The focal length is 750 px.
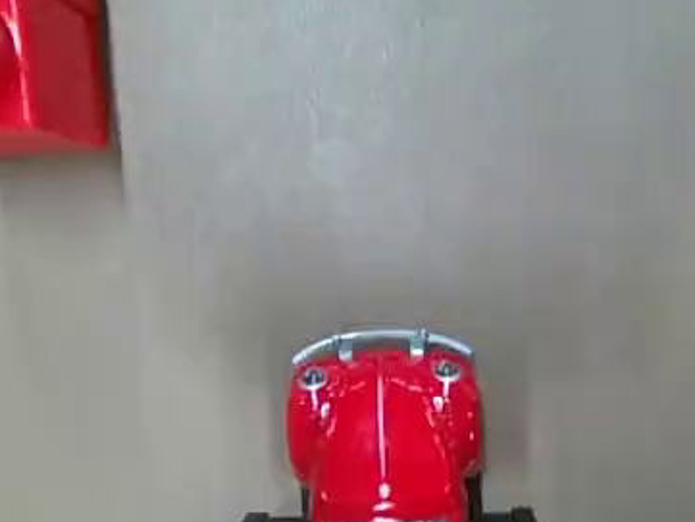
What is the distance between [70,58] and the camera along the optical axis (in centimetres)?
17.6

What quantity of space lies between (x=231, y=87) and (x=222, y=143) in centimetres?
1.4

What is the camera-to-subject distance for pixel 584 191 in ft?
0.60

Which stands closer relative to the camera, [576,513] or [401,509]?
[401,509]

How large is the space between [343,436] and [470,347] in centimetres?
5.8

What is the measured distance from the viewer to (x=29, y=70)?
159 millimetres

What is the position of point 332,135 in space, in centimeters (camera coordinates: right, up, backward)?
(-0.3, 3.1, -18.9)

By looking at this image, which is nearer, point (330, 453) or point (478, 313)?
point (330, 453)

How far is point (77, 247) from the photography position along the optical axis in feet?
0.64

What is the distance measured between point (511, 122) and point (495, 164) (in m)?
0.01

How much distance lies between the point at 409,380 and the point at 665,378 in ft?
0.26

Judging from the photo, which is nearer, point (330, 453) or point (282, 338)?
point (330, 453)

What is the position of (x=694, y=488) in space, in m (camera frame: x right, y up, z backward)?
(0.091, -0.059, -0.182)

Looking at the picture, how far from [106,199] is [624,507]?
154mm

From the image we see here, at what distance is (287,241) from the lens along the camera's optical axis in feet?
0.63

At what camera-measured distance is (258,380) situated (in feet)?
0.63

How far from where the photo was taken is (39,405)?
0.20 m

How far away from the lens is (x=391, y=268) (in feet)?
0.62

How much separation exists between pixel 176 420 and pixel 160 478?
0.02 meters

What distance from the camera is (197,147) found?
19.2 centimetres

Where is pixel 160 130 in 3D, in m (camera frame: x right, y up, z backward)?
(-0.046, 0.032, -0.193)
